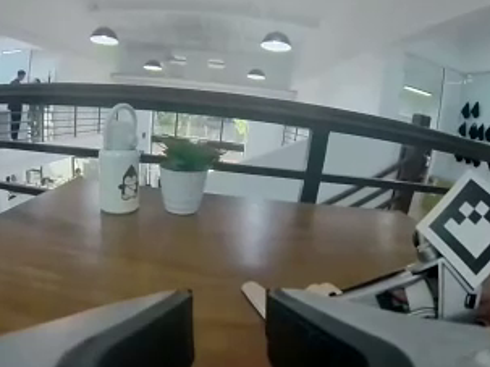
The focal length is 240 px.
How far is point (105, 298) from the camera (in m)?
0.24
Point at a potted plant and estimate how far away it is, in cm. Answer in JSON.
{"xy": [181, 175], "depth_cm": 46.8}
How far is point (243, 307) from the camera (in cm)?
25.9
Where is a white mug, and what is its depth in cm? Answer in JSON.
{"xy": [118, 181], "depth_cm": 44.3}
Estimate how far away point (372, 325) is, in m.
0.07
